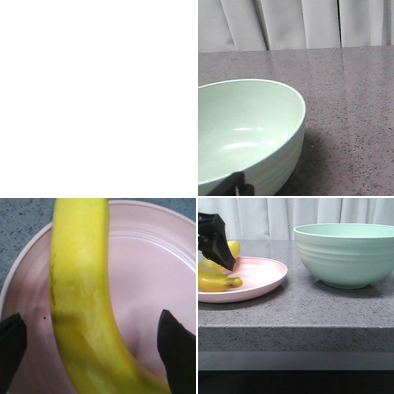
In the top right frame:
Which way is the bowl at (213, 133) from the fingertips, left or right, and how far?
left by 15.9 centimetres
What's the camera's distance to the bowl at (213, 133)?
41.0 centimetres
